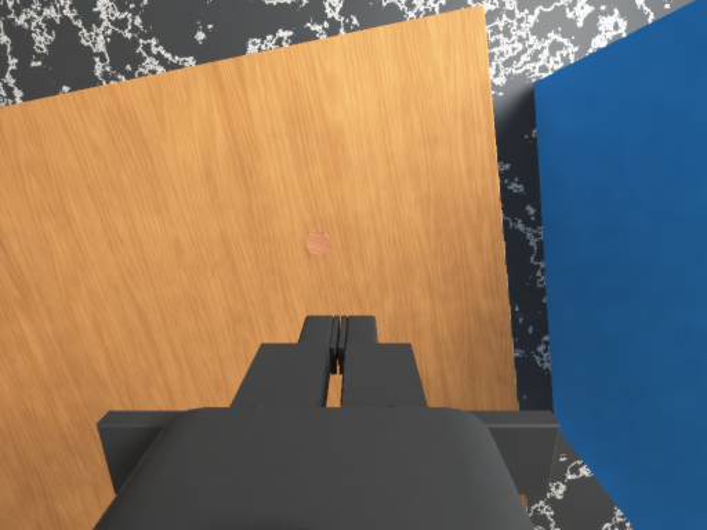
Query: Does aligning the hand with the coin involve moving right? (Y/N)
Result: N
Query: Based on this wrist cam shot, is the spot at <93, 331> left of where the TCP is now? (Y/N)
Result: Y
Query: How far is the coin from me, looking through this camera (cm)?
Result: 37.8cm
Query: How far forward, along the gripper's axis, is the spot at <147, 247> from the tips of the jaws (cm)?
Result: 21.8cm
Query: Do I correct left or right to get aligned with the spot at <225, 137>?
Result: left
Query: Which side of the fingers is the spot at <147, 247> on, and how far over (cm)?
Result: left by 21.0cm
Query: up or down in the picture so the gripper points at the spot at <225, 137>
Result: up
